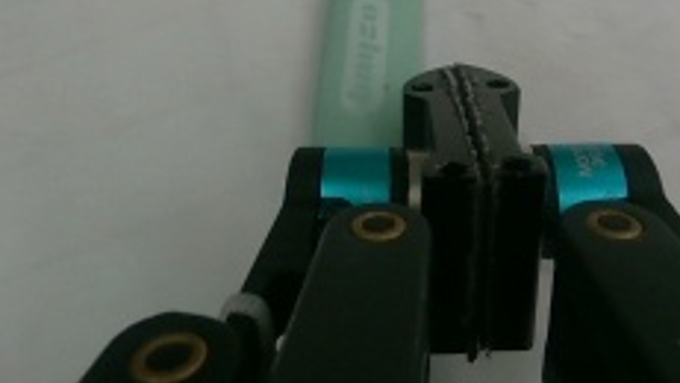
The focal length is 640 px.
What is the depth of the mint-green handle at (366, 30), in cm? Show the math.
True size: about 1.9 cm
Endpoints: (325, 25), (421, 37)
Size in the image = sqrt((421 - 325)^2 + (37 - 25)^2) = 97 px
Distance from the camera = focal length * true size / size in the image = 640 * 1.9 / 97 = 12.5 cm
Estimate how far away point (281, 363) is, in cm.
5.0
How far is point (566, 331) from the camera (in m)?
0.07
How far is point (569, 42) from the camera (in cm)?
12.3
